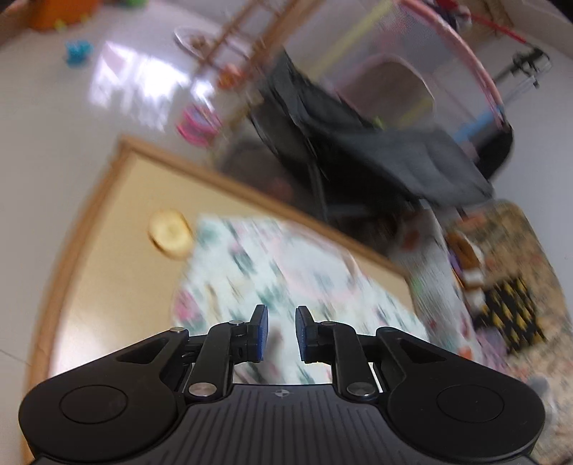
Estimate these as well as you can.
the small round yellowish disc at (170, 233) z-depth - 206 millimetres
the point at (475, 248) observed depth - 1062 millimetres
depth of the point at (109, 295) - 151 millimetres
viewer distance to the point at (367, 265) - 385 millimetres
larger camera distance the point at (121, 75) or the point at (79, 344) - the point at (121, 75)
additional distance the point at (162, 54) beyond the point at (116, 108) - 427 millimetres
